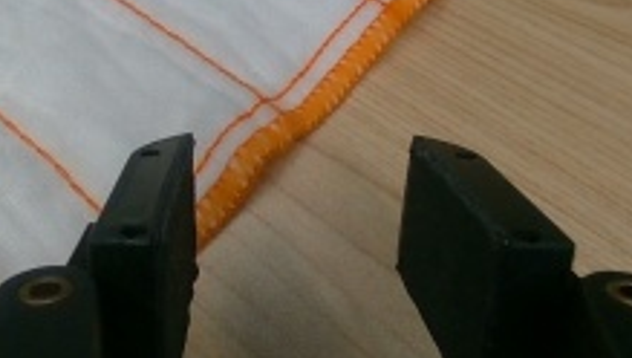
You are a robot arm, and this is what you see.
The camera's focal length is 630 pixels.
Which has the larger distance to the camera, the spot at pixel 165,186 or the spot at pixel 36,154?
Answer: The spot at pixel 36,154 is further.
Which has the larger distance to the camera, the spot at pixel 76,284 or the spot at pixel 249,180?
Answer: The spot at pixel 249,180 is further.
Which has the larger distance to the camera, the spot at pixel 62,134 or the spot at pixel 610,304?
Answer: The spot at pixel 62,134 is further.
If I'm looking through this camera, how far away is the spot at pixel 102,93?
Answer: Approximately 6 inches.
